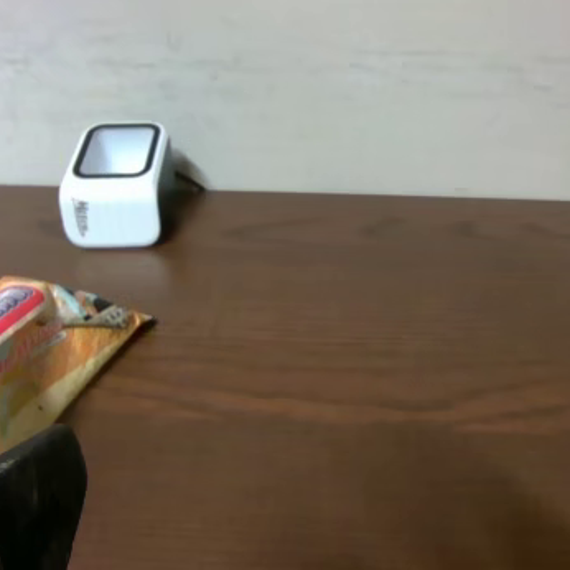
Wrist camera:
<question>Side of the snack bag near x=37, y=336 with respect to the end effector: left or right? Reply in plain English.</question>
<answer>For the snack bag near x=37, y=336, it's left.</answer>
<question>remaining end effector advance to the snack bag near x=37, y=336? Reply in plain English.</question>
<answer>Estimated 19.1cm.</answer>
